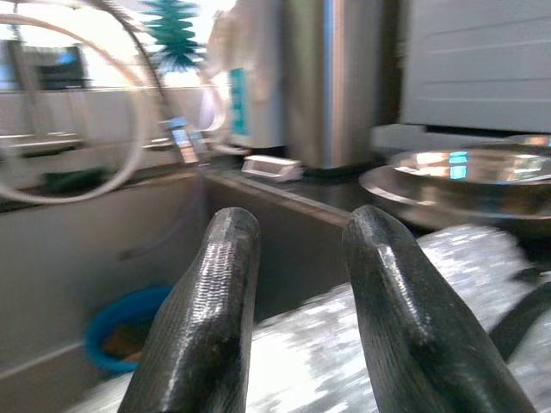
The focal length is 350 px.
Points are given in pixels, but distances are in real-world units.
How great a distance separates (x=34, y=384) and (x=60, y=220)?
0.677ft

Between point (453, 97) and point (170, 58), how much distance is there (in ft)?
1.587

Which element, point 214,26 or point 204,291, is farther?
point 214,26

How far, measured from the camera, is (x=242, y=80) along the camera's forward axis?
0.510 m

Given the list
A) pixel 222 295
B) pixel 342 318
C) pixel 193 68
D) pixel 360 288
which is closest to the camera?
pixel 222 295

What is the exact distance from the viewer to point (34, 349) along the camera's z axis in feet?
1.507

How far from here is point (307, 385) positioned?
109 mm

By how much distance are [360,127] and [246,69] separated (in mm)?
183

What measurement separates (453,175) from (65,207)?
0.462 metres

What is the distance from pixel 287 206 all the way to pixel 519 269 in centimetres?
24.5

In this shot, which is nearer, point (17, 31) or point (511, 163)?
point (511, 163)

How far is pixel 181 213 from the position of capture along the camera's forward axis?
54.5cm

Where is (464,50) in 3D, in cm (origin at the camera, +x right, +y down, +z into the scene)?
(31.8, -26.5, 57.4)

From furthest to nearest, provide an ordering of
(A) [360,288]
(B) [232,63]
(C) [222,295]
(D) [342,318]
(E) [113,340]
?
(B) [232,63], (E) [113,340], (D) [342,318], (A) [360,288], (C) [222,295]

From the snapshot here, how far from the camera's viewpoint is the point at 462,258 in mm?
184

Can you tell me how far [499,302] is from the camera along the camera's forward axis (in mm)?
149

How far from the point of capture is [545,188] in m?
0.250

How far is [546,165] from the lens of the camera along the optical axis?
11.87 inches

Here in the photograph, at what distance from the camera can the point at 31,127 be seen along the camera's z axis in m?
0.429

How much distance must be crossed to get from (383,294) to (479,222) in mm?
214

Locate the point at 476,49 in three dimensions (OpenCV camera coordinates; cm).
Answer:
(33.0, -26.1, 56.1)

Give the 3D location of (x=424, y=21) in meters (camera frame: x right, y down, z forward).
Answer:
(0.266, -0.334, 0.610)

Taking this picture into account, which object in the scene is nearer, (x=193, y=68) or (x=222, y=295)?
(x=222, y=295)
